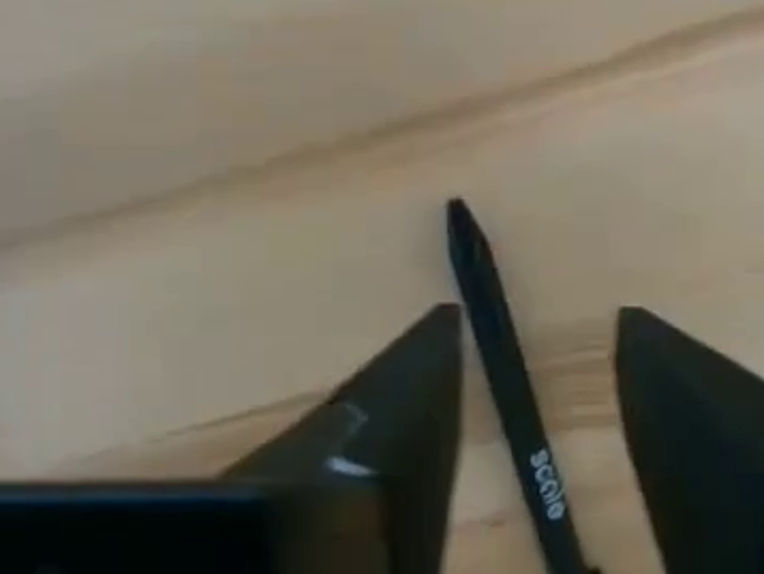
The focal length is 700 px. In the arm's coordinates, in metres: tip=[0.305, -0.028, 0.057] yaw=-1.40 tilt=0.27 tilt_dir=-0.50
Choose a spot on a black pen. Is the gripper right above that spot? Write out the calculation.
Black pen: pixel (544, 504)
Where the gripper would land: (477, 259)
Gap right in the picture ≈ 0.017 m
Gap up in the picture ≈ -0.066 m
Picture right, in the arm's axes = (cos(yaw), sin(yaw)) = (cos(-1.40), sin(-1.40)) = (0.170, -0.985)
Picture up, in the arm's axes = (-sin(yaw), cos(yaw)) = (0.985, 0.170)
Move = gap right × picture right + gap up × picture up = 0.017 × (0.170, -0.985) + (-0.066) × (0.985, 0.170) = (-0.062, -0.028) m
New position = tip + move = (0.305, -0.028) + (-0.062, -0.028) = (0.243, -0.056) m
Distance to move = √((-0.062)² + (-0.028)²) = 0.068 m
Lined up (within 0.02 m)? 0.068 ≥ 0.02, so no
